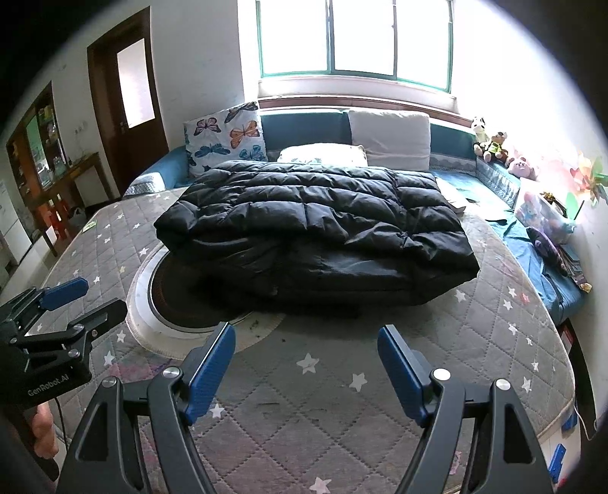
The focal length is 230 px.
(1) How much farther from the viewer is the point at (163, 90) than the point at (230, 195)? Use m. A rough figure will do.
Solution: ~1.0 meters
(2) How much farther from the viewer is the point at (496, 207) than the point at (266, 243)? Use m. A rough figure will do.
Solution: ~0.8 meters
(3) How much farther from the viewer is the point at (414, 76) than the point at (228, 79)? Use m. A rough figure will do.
Solution: ~0.5 meters
(4) From the camera, how far is the point at (294, 106)? Use m. A rough figure will do.
Solution: ~1.7 meters
(5) what is distance between the point at (230, 195) and the point at (294, 106)
Use m. A rough figure will do.
Solution: ~1.8 meters
(6) Straight-line distance, the point at (266, 243) to the point at (163, 90)? Use m. A rough figure will do.
Solution: ~2.0 meters
